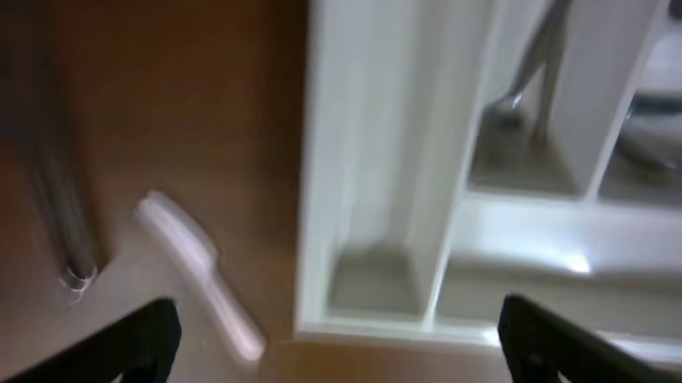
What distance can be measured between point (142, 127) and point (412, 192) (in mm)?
199

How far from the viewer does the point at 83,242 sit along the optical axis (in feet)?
0.903

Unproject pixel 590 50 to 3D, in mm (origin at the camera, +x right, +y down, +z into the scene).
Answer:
(144, -83, 199)

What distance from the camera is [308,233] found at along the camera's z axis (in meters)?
0.218

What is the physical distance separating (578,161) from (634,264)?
0.134m

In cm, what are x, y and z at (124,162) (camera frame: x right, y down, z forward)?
(-16.0, -2.2, 25.2)

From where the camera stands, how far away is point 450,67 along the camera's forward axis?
0.207 m

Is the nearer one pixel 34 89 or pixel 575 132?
pixel 575 132

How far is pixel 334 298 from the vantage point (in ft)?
0.845

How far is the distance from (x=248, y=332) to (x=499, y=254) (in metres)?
0.220

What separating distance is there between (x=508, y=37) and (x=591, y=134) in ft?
0.259

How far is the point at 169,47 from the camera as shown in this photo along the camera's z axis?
22.4 cm

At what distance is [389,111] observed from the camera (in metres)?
0.238

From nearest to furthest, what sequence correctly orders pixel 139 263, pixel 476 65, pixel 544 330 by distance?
1. pixel 544 330
2. pixel 476 65
3. pixel 139 263

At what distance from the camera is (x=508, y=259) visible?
0.271 m

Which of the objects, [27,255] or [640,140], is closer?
[640,140]

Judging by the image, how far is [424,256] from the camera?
249 mm
